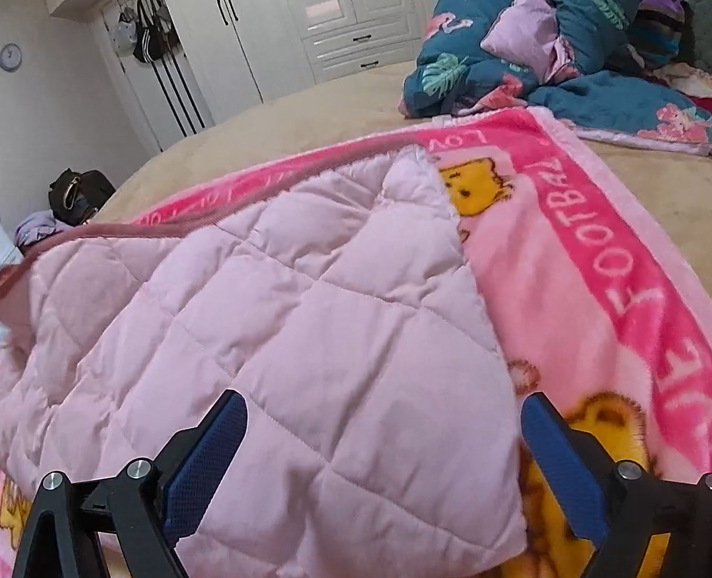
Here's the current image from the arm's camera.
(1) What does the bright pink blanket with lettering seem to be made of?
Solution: It seems to be made of a soft, fleecy fabric.
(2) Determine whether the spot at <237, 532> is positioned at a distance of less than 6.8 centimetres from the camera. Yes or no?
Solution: No.
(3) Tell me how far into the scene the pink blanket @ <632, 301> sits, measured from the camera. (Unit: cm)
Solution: 21.8 centimetres from the camera.
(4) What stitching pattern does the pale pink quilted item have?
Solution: It has a diamond-shaped quilted stitching pattern.
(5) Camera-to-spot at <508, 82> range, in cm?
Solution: Approximately 54.3 centimetres.
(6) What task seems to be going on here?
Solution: Folding or spreading a blanket
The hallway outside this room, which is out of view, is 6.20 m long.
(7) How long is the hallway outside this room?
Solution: 6.20 m
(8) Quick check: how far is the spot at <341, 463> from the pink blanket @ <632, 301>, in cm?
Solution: About 25.2 centimetres apart.
